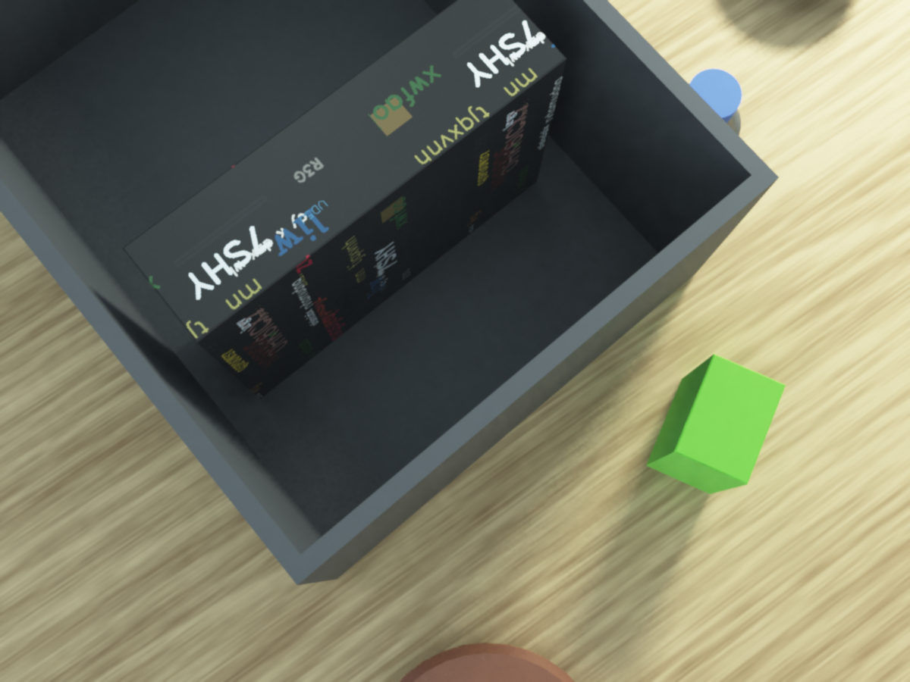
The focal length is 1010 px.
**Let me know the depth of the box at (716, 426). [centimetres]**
55.6 centimetres

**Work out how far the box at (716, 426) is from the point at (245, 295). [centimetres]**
26.5 centimetres

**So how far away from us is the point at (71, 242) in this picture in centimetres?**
57.3 centimetres

